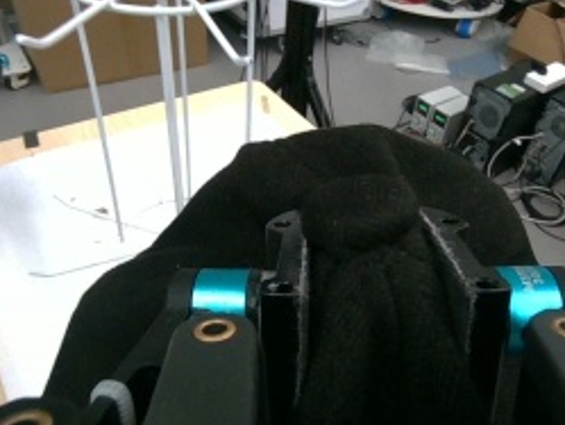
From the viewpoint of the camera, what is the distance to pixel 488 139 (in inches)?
69.85

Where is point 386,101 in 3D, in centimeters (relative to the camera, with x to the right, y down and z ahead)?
(48.6, -51.3, 227.8)

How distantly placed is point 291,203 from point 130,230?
1.842 feet

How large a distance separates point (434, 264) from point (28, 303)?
590 mm

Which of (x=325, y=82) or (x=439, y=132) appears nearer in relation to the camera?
(x=439, y=132)

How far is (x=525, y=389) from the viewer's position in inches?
2.79

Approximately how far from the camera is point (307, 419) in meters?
0.077

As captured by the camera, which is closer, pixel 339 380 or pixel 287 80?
pixel 339 380

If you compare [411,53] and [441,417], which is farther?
[411,53]

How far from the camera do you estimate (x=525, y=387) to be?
7.1cm

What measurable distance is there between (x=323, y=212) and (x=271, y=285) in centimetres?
3.4

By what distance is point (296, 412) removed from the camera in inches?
3.10

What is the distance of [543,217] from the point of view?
1.757m

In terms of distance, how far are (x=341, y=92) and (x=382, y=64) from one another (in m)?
0.395

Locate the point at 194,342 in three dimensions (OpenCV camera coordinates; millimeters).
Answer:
(-12, 18, 68)

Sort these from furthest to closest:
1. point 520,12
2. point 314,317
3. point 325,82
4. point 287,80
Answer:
point 520,12
point 325,82
point 287,80
point 314,317

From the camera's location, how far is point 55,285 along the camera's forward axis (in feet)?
1.972

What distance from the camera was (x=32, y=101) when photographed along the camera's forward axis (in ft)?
6.793

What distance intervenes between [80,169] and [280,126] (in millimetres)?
347

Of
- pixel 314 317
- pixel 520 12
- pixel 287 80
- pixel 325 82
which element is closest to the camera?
pixel 314 317

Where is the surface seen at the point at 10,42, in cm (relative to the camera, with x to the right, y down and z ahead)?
(-117.3, -73.4, 221.6)

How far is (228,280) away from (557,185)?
213.0cm

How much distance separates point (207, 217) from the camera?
0.531 ft
